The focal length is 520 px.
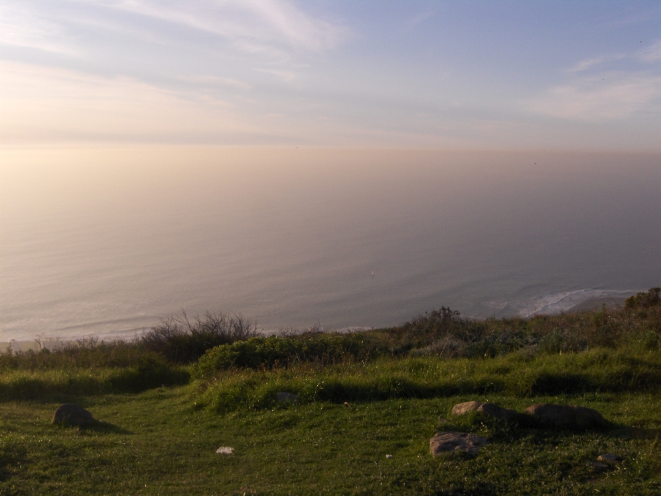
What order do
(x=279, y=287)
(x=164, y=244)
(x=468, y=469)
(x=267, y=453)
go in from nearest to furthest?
1. (x=468, y=469)
2. (x=267, y=453)
3. (x=279, y=287)
4. (x=164, y=244)

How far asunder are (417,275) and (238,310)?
54.1ft

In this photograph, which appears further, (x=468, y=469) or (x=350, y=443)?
(x=350, y=443)

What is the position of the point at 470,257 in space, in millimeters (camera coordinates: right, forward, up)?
(13591, 50406, -977)

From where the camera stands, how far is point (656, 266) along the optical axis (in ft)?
157

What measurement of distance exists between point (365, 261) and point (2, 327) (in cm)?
2968

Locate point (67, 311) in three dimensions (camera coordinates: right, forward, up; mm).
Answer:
(-18820, 37062, -4564)

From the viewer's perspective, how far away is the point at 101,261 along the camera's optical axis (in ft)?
154

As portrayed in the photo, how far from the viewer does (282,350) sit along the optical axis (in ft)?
37.0

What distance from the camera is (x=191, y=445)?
19.8 feet

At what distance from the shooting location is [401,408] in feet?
22.3

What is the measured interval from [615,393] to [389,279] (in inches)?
1481

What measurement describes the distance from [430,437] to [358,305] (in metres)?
34.3

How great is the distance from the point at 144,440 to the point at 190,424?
1.09 metres

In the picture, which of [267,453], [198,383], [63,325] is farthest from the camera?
[63,325]

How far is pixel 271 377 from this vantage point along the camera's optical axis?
8.55 metres

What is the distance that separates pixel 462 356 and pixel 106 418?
21.9 ft

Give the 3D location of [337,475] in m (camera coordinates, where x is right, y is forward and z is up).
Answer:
(0.06, 4.78, -2.10)

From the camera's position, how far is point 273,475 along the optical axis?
493cm

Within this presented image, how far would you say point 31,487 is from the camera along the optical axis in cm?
449

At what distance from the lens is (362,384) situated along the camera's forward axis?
7.73m

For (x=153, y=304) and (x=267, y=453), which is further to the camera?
(x=153, y=304)

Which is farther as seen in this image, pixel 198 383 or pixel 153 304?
pixel 153 304
